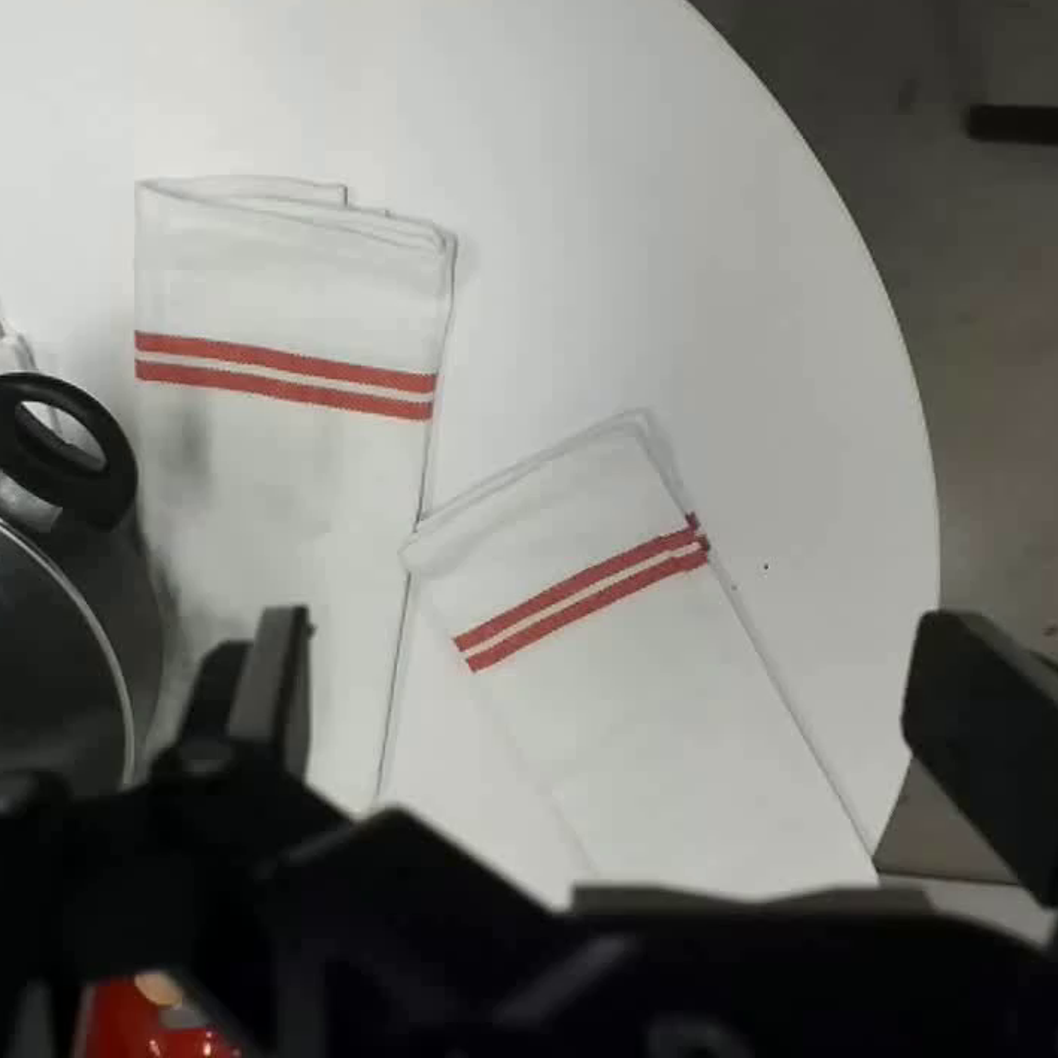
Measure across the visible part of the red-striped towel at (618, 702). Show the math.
Physical size ~ 14.4 cm
Edges: (518, 753), (750, 637)
Apparent size = sqrt((750 - 518)**2 + (753 - 637)**2) = 259 px
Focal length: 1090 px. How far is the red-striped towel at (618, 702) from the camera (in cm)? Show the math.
Distance = focal length * physical size / apparent size = 1090 * 14.4 / 259 = 60.6 cm
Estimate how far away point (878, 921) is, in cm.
9.6
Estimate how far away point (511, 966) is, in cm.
8.1
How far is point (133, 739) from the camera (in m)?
0.504
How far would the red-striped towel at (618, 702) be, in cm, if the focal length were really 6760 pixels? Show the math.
Distance = focal length * physical size / apparent size = 6760 * 14.4 / 259 = 375.8 cm
